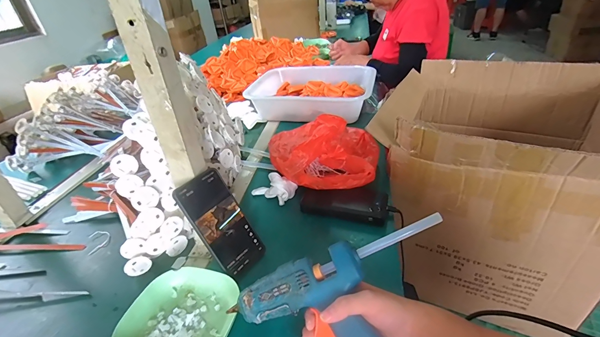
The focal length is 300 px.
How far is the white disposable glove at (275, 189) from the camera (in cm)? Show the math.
Edges: (251, 192), (297, 186)
Physical size parallel to the image plane ≈ 9.6 cm
Size in the image = √((297 − 251)² + (192 − 186)²) = 46 px
Distance from the camera = focal length × physical size / size in the image = 300 × 9.6 / 46 = 62.6 cm
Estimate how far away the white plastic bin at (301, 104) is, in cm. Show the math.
Edges: (243, 92), (371, 94)
Physical size parallel to the image plane ≈ 41.3 cm
Size in the image = √((371 − 243)² + (94 − 92)²) = 128 px
Distance from the camera = focal length × physical size / size in the image = 300 × 41.3 / 128 = 96.8 cm
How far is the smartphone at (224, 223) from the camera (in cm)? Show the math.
Edges: (192, 179), (249, 269)
Physical size parallel to the image plane ≈ 16.3 cm
Size in the image = √((249 − 192)² + (269 − 179)²) = 107 px
Distance from the camera = focal length × physical size / size in the image = 300 × 16.3 / 107 = 45.7 cm
